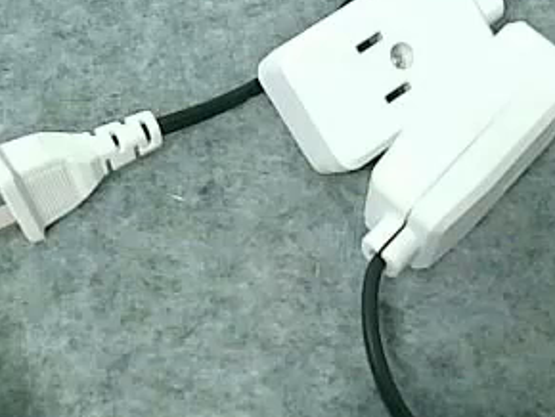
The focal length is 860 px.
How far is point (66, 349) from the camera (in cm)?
18.9
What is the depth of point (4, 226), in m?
0.20
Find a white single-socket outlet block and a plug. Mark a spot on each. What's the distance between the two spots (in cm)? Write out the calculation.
White single-socket outlet block: at (343, 85), depth ≈ 18.3 cm
Plug: at (44, 171), depth ≈ 18.7 cm
Gap across the image ≈ 6.7 cm
Depth gap = 18.7 - 18.3 = 0.4 cm
Straight-line distance = √(gap across the image² + depth gap²) = √(6.7² + 0.4²) = 6.7 cm
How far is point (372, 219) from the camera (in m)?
0.18
